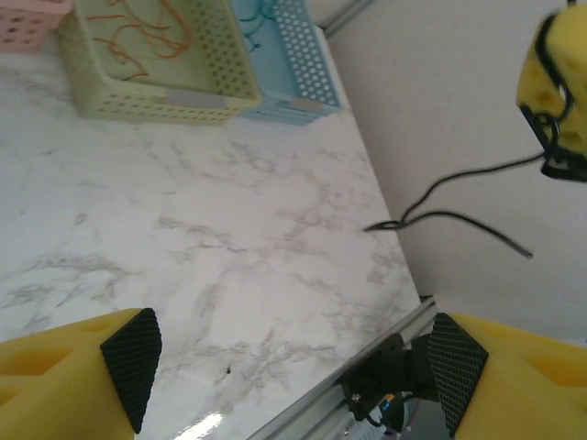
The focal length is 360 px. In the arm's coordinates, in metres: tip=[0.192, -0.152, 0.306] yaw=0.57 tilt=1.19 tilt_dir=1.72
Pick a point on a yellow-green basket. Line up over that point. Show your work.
Yellow-green basket: at (157, 96)
Spot straight below the gripper: (29, 382)
Error right in the picture: about 0.010 m
Error up in the picture: about 0.260 m
Picture right, in the arm's axes = (cos(yaw), sin(yaw)) = (cos(0.57), sin(0.57)) = (0.842, 0.540)
Picture up, in the arm's axes = (-sin(yaw), cos(yaw)) = (-0.540, 0.842)
Move = error right * picture right + error up * picture up = 0.010 * (0.842, 0.540) + 0.260 * (-0.540, 0.842) = (-0.132, 0.224) m
Target = tip + move = (0.192, -0.152) + (-0.132, 0.224) = (0.060, 0.072) m
Length of the move = sqrt((-0.132)^2 + 0.224^2) = 0.260 m
Lined up already (within 0.02 m)? 0.260 >= 0.02, so no
